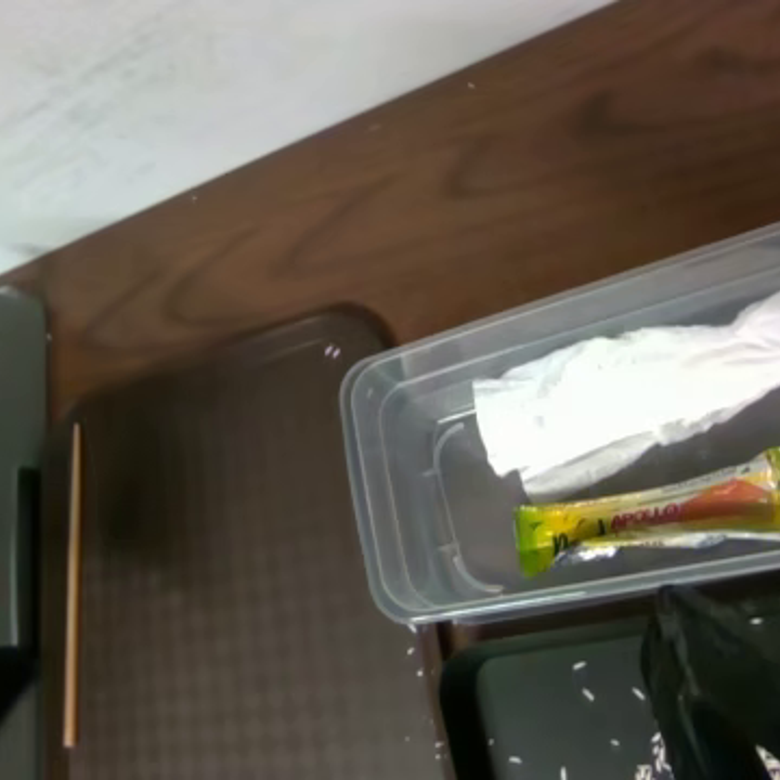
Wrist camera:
<question>How much approach distance remains between the fingertips and the napkin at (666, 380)?
A: 85 millimetres
B: 442 millimetres
C: 255 millimetres
D: 147 millimetres</question>
<answer>C</answer>
<question>How much approach distance remains between the fingertips and the wrapper?
A: 353 millimetres
B: 569 millimetres
C: 219 millimetres
D: 136 millimetres</question>
<answer>C</answer>
<question>You're trying to reach the wrapper. Move left or right?
A: right
B: left</question>
<answer>A</answer>
<question>In order to align with the napkin, should the arm translate left or right?
A: right
B: left</question>
<answer>A</answer>
